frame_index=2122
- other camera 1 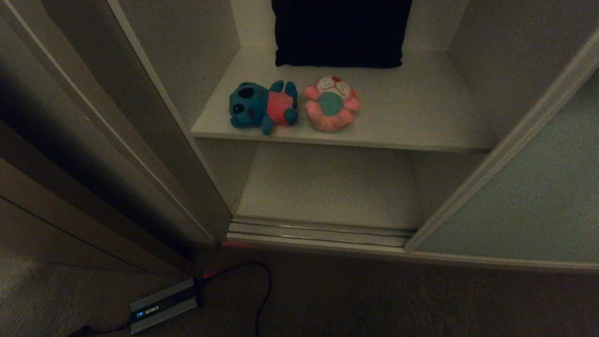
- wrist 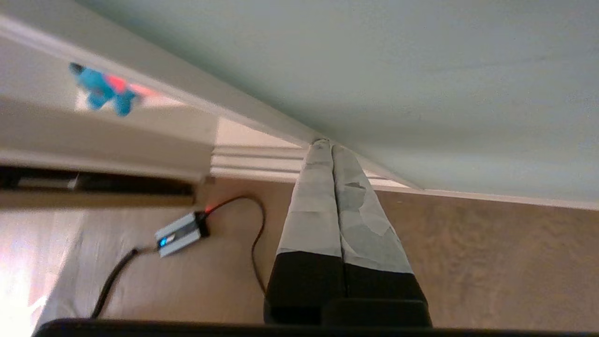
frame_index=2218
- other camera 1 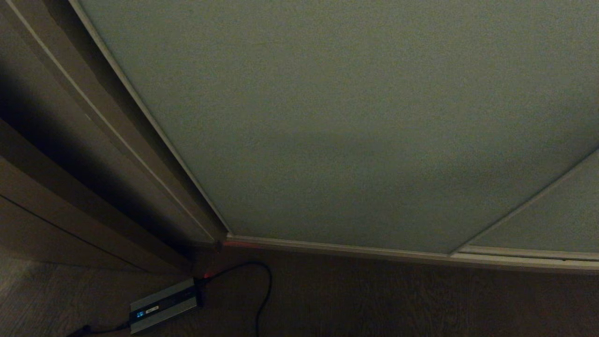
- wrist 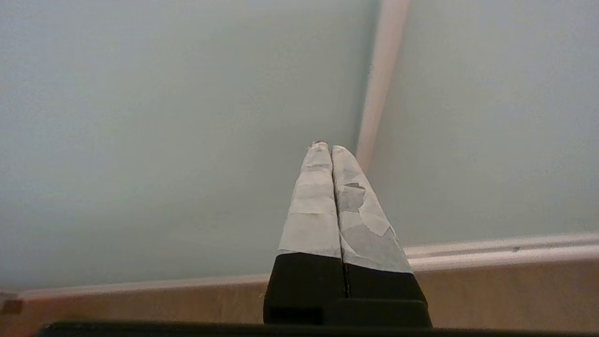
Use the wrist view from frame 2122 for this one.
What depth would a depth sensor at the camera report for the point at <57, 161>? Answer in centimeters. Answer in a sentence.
The point at <57, 161> sits 67.4 centimetres from the camera.
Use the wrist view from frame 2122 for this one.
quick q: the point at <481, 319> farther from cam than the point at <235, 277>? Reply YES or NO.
NO
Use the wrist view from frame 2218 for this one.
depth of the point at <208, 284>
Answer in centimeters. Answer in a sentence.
The camera is separated from the point at <208, 284> by 79.5 centimetres.
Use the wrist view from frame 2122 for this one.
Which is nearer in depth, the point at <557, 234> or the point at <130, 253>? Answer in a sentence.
Out of the point at <557, 234> and the point at <130, 253>, closest to the camera is the point at <557, 234>.
